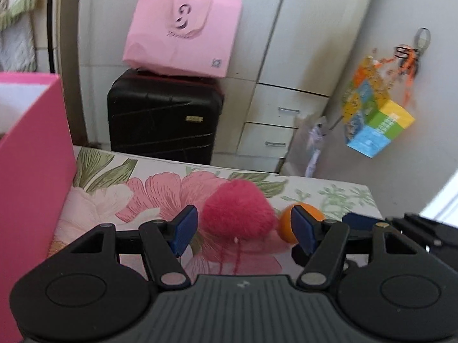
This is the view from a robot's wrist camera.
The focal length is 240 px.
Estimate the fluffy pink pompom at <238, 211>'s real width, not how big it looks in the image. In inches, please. around 2.5 inches
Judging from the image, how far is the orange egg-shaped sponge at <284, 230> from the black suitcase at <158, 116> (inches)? around 21.8 inches
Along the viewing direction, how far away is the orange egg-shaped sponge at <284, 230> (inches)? around 8.5 inches
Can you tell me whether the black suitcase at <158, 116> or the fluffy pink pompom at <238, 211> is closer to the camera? the fluffy pink pompom
